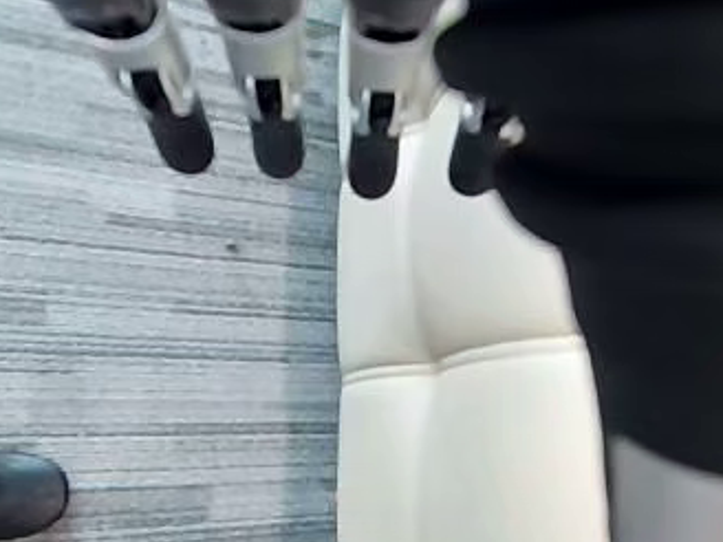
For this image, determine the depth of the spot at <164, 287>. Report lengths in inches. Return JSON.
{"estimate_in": 23.7}
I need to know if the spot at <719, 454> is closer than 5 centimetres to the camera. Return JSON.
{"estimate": false}
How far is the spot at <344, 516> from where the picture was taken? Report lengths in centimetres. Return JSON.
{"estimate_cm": 52.3}
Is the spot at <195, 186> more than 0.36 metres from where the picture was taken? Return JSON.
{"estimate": true}
